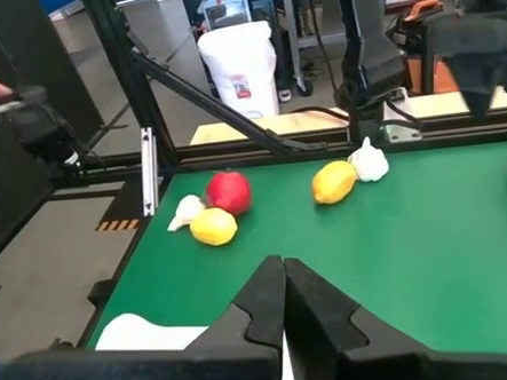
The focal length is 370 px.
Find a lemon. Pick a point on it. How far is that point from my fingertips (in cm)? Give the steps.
Where the fingertips would meet: at (287, 271), depth ≈ 10.9 cm
Lemon: at (334, 179), depth ≈ 52.3 cm
Ahead = object depth − fingertip depth = 52.3 − 10.9 = 41.4 cm
Right of the fingertips ≈ 10.6 cm
Down from the fingertips ≈ -5.8 cm
Total distance = √(ahead² + right² + down²) = √(41.4² + 10.6² + (-5.8)²) = 43.1 cm
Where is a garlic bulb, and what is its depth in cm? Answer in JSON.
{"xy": [189, 207], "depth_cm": 55.7}
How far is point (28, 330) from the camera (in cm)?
165.3
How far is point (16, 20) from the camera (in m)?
2.35
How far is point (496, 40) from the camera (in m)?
0.27
